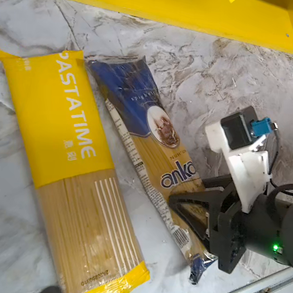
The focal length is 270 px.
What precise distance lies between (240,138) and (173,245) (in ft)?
0.556

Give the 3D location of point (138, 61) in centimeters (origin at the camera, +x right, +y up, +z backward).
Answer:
(-0.7, 10.8, -38.4)

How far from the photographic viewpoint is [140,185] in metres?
0.357

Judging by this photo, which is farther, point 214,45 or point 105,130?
point 214,45

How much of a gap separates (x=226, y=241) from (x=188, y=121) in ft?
0.660

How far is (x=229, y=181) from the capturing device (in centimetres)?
30.0

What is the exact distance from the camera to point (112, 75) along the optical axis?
35.9cm

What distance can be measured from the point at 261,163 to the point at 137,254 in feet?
0.537

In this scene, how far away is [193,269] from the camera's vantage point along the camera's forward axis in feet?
1.080

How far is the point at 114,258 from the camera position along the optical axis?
11.71 inches

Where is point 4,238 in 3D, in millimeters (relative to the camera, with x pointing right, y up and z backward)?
(-131, -83, -299)

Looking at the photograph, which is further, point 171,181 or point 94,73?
point 94,73

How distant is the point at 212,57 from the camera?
1.556ft

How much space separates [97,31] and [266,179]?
11.80 inches

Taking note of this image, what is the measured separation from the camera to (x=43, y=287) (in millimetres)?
295

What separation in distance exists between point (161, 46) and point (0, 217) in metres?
0.302

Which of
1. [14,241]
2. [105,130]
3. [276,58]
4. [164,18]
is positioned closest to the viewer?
[14,241]

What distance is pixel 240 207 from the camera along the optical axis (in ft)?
0.832

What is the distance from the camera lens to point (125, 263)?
29.9 centimetres

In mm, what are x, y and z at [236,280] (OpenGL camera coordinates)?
(126, -173, -359)

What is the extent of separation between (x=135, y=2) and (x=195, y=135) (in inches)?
8.41

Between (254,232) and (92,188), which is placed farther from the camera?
(92,188)

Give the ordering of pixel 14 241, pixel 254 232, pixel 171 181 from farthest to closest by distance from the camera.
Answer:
pixel 171 181
pixel 14 241
pixel 254 232
